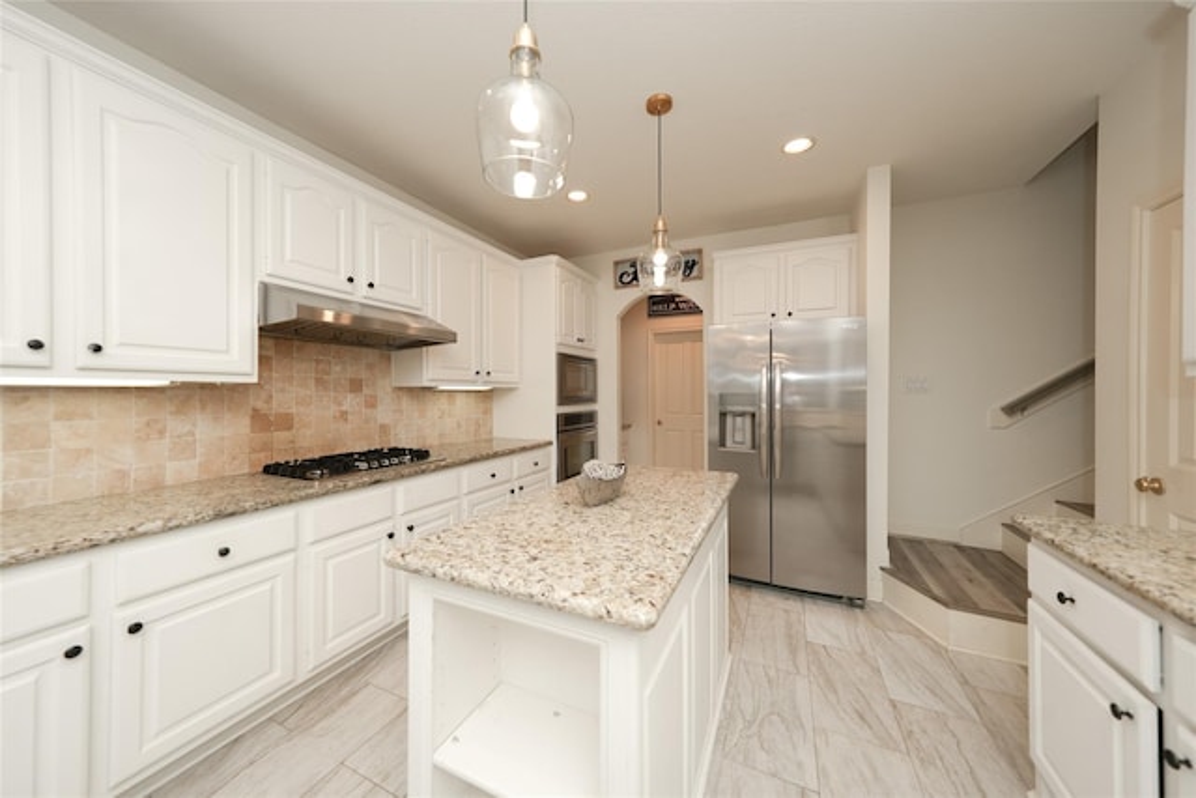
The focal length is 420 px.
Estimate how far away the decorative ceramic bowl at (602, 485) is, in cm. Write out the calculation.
Edge pixels: (576, 483), (624, 483)
Real size ≈ 16.6 cm
Size in pixels = 624 - 576 = 48 px
Depth = focal length · real size / size in pixels = 420 · 16.6 / 48 = 145.3 cm
